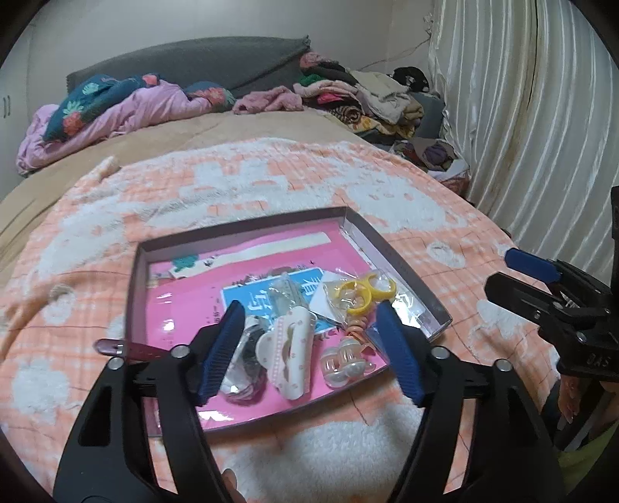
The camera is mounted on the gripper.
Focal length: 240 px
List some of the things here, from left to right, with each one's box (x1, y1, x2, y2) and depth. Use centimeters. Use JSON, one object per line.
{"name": "pink cardboard box", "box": [125, 207, 451, 430], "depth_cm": 21.1}
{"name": "clear plastic bag", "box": [220, 316, 268, 403], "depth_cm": 16.1}
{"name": "clear plastic bag", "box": [267, 272, 308, 317], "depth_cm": 23.5}
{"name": "folded clothes pile", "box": [294, 52, 427, 145], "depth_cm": 141.9}
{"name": "clear plastic hair clip", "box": [320, 337, 376, 388], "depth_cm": 16.8}
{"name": "clear plastic bag", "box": [323, 270, 397, 351], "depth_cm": 23.2}
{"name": "yellow handled scissors", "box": [335, 272, 397, 316], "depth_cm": 23.4}
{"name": "clear plastic bag", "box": [392, 284, 426, 328], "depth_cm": 23.5}

